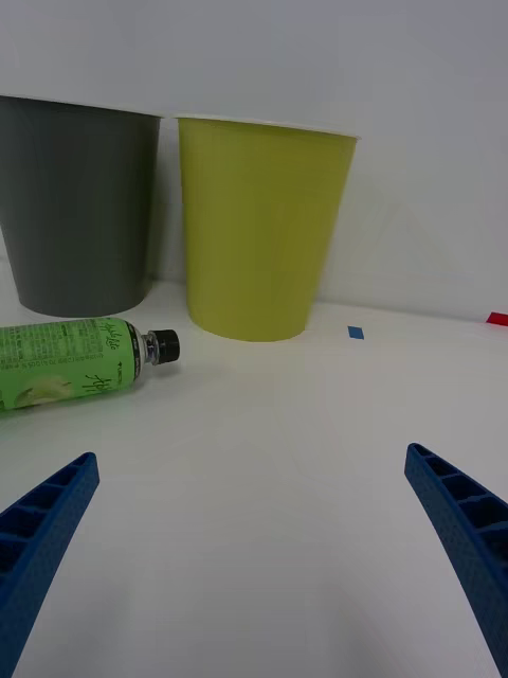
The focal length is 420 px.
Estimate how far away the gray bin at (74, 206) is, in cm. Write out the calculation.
True size ≈ 23.0 cm
Opposite edges: (62, 315), (80, 104)
Size in the image = √((80 - 62)² + (315 - 104)²) = 212 px
Distance = focal length × true size / size in the image = 420 × 23.0 / 212 = 45.6 cm
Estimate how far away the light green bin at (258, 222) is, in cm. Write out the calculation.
True size ≈ 22.8 cm
Opposite edges: (237, 338), (268, 124)
Size in the image = √((268 - 237)² + (338 - 124)²) = 216 px
Distance = focal length × true size / size in the image = 420 × 22.8 / 216 = 44.3 cm
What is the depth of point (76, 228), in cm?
44.7
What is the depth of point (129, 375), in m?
0.349
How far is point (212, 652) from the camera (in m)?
0.192
